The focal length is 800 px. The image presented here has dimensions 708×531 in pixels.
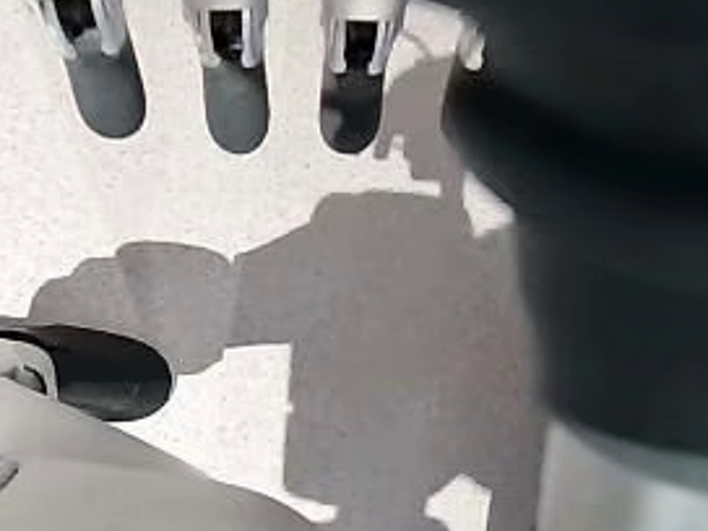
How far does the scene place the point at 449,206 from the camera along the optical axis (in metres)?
0.795

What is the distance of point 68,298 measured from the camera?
0.652m

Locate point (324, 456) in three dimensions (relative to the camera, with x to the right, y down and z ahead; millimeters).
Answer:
(-29, 179, 725)

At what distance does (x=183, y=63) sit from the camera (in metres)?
0.717

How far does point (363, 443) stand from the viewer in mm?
741

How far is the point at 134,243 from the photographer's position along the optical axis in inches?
26.74

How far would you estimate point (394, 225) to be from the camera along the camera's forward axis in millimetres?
772

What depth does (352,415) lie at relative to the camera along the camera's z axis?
29.11 inches

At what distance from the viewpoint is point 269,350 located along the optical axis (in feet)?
2.349

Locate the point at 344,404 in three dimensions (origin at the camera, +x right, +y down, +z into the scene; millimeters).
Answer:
(-10, 132, 737)

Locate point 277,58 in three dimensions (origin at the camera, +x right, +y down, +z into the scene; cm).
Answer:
(-7.3, -18.5, 75.2)

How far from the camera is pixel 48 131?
66.1 centimetres
